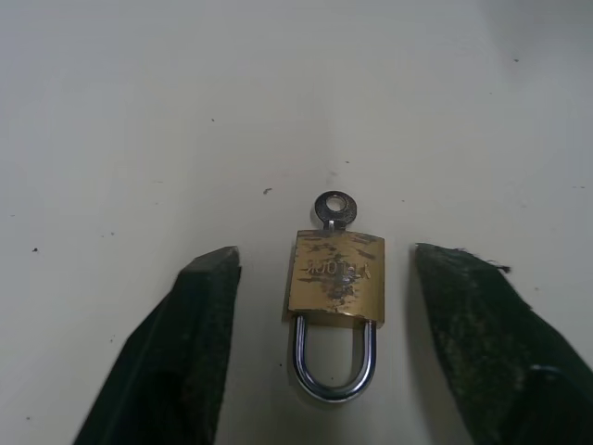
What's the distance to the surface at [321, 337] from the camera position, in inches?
About 3.7 in.
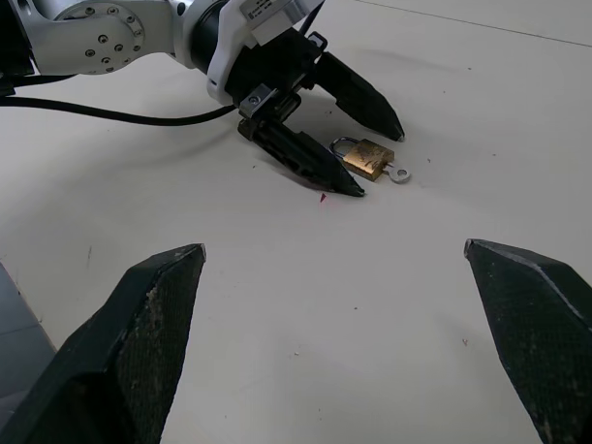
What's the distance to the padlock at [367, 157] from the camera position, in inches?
About 9.4 in.
